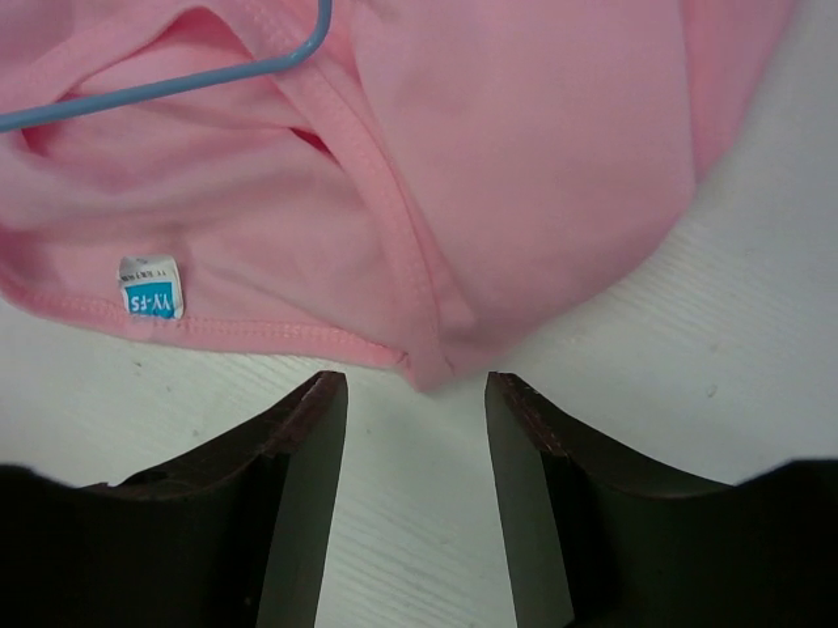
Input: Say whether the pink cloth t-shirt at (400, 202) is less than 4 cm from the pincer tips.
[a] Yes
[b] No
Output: [b] No
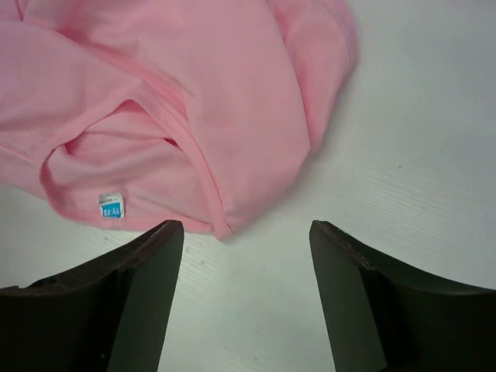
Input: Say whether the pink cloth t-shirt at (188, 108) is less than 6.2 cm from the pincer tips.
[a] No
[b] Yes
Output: [a] No
